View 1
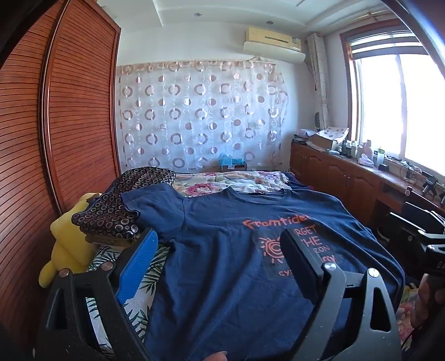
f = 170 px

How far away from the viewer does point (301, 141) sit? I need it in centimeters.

Looks like 203 cm.

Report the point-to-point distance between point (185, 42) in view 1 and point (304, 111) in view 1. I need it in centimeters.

About 187 cm.

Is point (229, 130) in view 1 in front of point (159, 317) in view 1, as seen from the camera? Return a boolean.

False

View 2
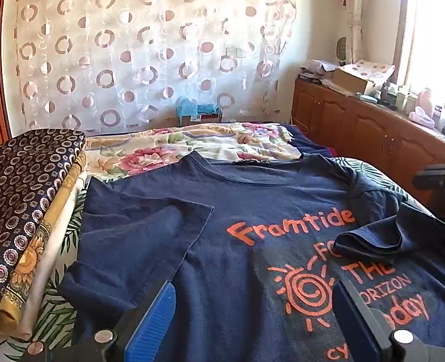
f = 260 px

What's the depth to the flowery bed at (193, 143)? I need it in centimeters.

Estimated at 120 cm.

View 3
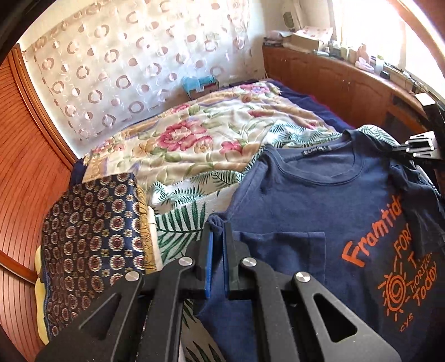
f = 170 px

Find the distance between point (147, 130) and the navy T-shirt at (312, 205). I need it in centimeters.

About 98 cm apart.

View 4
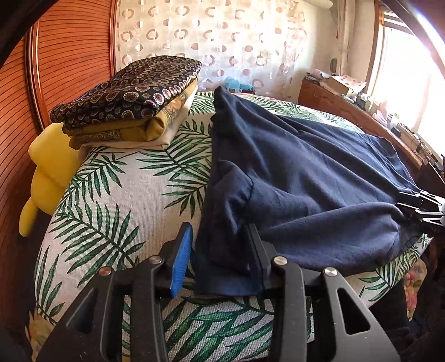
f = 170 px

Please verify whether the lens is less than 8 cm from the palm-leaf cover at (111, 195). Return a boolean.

False

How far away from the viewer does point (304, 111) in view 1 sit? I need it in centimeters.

About 206 cm from the camera.

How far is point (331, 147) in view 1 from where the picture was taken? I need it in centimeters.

It's roughly 153 cm from the lens.

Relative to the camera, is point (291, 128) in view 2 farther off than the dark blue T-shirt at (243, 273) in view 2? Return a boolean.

True

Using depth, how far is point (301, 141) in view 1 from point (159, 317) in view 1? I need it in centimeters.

My estimate is 235 cm.

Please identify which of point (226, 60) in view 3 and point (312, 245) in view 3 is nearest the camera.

Point (312, 245) in view 3 sits closer.

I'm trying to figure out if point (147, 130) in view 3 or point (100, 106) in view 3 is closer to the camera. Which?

Point (147, 130) in view 3.

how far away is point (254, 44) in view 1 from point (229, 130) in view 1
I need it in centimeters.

Somewhere around 119 cm.

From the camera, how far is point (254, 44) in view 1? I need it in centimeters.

Roughly 148 cm from the viewpoint.

